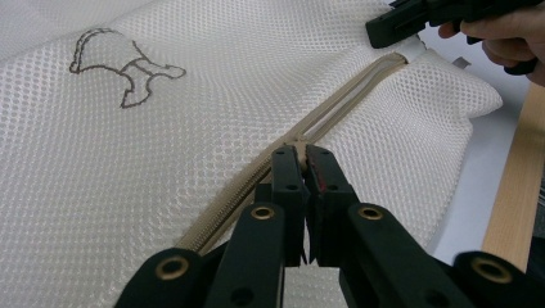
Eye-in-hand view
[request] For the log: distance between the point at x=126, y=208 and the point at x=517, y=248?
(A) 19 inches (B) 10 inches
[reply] (B) 10 inches
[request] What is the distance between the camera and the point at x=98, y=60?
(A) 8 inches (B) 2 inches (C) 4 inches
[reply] (A) 8 inches
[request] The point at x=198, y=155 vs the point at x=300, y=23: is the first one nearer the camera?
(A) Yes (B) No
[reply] (A) Yes
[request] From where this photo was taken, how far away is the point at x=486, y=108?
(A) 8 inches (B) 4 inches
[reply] (A) 8 inches
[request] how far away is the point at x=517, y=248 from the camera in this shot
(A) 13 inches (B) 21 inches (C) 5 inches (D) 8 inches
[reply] (D) 8 inches
